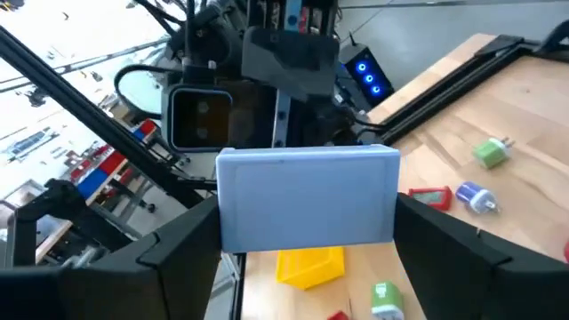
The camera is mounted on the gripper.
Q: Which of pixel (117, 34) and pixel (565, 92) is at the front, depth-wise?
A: Pixel (565, 92).
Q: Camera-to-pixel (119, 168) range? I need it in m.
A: 4.05 meters.
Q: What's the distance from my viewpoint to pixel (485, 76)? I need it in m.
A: 0.56 meters.
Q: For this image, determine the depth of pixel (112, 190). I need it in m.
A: 4.23 meters.
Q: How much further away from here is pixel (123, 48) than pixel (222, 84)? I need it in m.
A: 4.10 meters.
